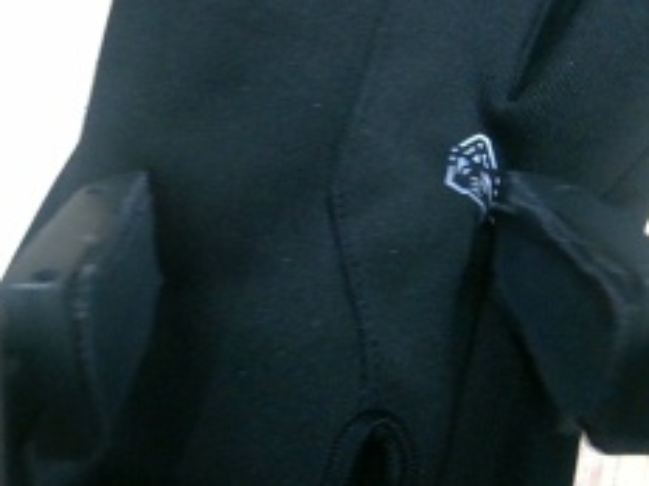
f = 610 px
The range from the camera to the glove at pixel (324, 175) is 100mm.
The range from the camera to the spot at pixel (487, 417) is 103mm.
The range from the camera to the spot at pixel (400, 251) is 100mm.
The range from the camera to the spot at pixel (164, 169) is 98mm.
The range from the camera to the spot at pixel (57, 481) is 91mm.
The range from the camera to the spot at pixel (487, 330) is 105mm.
